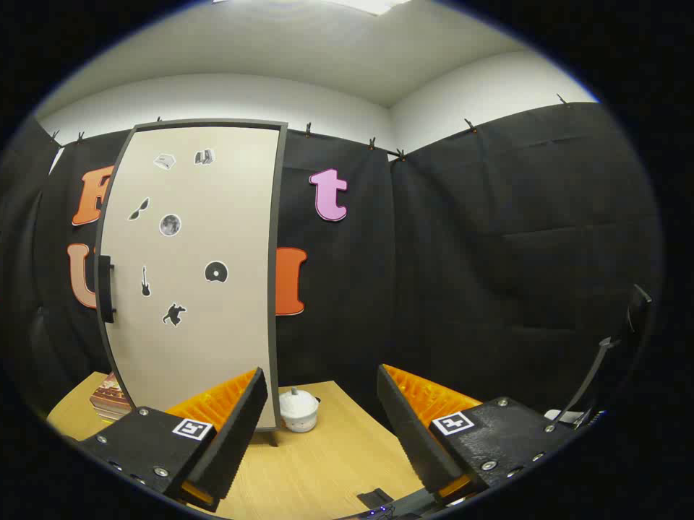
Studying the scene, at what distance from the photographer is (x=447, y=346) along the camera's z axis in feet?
2.931

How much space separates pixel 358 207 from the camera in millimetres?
1272

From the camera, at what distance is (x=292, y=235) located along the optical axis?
1.080 m

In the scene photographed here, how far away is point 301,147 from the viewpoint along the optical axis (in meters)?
1.122

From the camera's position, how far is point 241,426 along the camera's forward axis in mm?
82

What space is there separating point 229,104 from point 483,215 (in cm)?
153.2

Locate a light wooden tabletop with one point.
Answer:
(315, 461)

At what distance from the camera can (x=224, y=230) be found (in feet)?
1.283

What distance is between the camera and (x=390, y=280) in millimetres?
1350

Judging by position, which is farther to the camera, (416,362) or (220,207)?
(416,362)

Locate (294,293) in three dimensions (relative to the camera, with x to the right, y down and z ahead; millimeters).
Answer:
(-247, 182, 1068)

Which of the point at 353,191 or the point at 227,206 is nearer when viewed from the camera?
the point at 227,206

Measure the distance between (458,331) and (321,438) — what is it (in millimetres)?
713

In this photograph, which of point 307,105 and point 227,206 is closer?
point 227,206

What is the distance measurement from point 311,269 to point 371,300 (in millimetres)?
415

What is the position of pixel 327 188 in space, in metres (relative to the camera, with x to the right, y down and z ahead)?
(-0.094, -0.435, 1.178)

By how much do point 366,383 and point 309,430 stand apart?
79.3 centimetres

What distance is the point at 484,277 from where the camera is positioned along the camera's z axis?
81.6 centimetres
